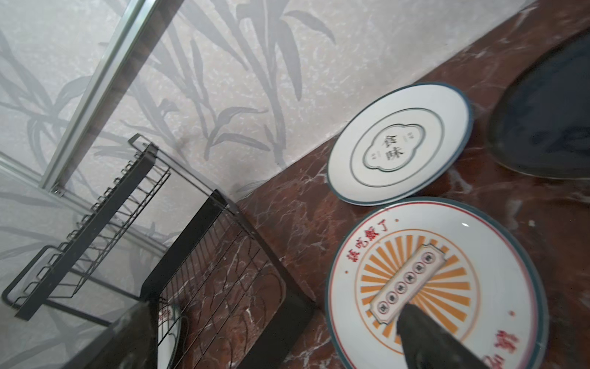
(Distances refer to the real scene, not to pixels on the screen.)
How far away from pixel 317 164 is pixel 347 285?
242 mm

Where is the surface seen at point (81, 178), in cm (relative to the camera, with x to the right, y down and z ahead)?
(-62.6, -1.6, 67.2)

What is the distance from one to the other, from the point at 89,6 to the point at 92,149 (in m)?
0.340

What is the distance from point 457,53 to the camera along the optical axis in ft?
1.323

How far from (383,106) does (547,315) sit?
1.024ft

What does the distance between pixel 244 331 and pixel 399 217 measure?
272mm

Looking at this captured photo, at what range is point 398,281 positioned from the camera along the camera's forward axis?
10.62 inches

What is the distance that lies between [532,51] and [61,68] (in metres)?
0.787

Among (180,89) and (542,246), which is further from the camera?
(180,89)

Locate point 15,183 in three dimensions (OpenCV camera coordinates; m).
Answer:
(-0.801, -0.001, 0.640)

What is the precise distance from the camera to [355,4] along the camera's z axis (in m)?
0.396

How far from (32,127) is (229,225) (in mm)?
551

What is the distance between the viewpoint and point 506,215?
245 mm

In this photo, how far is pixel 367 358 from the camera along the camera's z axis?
0.801ft

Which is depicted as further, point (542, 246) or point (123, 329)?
point (542, 246)

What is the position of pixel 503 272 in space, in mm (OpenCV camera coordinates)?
(161, 63, 214)

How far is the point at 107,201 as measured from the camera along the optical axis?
0.325 m

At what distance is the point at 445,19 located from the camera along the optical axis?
405mm

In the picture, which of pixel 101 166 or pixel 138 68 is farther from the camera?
pixel 101 166

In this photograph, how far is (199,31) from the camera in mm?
424

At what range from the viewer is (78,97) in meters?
0.509

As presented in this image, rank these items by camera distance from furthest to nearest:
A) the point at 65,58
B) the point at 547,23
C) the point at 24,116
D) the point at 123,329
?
the point at 24,116 → the point at 65,58 → the point at 547,23 → the point at 123,329

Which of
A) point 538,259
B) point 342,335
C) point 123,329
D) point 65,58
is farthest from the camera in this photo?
point 65,58
